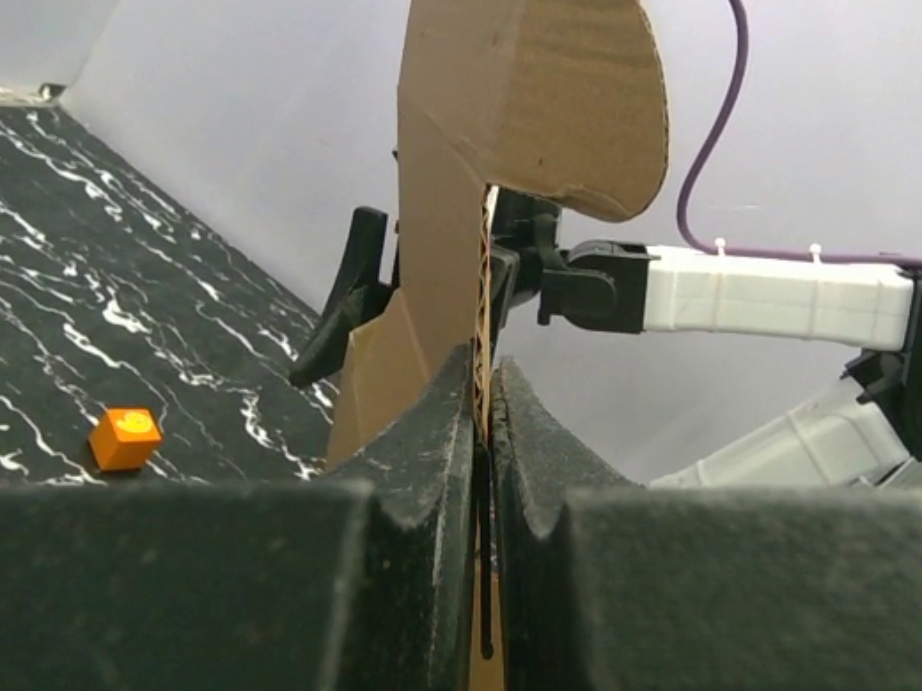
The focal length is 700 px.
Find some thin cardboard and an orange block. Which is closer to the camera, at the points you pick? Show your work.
Thin cardboard: at (531, 77), depth: about 12.5 cm
Orange block: at (125, 436), depth: about 44.3 cm
Depths: 12.5 < 44.3
Closer: thin cardboard
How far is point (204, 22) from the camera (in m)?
0.815
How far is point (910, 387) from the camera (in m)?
0.472
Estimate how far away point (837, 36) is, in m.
0.716
